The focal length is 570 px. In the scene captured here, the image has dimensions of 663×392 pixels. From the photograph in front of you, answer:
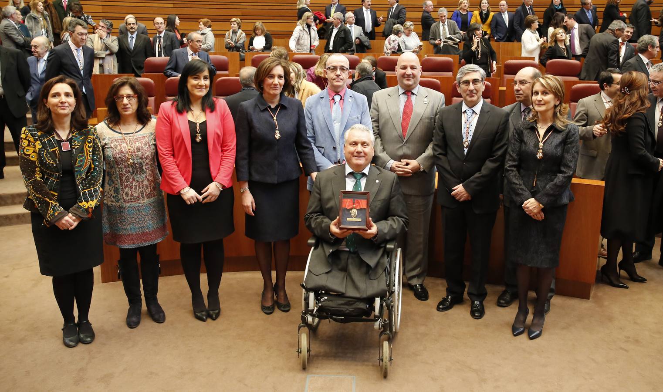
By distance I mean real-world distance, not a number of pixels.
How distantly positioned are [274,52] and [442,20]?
4.29 metres

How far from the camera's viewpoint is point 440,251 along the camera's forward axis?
374 centimetres

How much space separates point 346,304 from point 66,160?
4.84ft

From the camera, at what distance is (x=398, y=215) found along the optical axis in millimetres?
2822

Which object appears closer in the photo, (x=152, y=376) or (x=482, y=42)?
(x=152, y=376)

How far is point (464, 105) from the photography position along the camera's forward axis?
314 centimetres

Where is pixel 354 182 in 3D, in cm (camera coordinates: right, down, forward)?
(11, -7, 285)

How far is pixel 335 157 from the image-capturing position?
3346mm

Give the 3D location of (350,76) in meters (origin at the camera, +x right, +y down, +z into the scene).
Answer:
(0.19, -1.17, 5.65)

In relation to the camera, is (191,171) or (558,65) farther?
(558,65)

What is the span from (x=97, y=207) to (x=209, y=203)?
0.55 meters

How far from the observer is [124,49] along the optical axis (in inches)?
294

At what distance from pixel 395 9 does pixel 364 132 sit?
7026 mm

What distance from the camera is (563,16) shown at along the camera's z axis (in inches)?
300

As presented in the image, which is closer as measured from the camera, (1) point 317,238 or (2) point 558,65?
(1) point 317,238

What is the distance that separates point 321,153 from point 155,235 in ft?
3.38

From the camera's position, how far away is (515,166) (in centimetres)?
297

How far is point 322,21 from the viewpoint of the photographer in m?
9.08

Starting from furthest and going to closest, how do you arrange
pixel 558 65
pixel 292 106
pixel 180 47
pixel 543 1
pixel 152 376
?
pixel 543 1, pixel 180 47, pixel 558 65, pixel 292 106, pixel 152 376

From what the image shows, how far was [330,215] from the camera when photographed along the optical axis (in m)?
2.81

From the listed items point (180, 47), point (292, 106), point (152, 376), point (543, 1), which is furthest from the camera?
point (543, 1)

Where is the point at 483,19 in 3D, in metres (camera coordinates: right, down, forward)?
(2.41, -2.79, 9.10)

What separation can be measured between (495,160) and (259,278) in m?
1.71
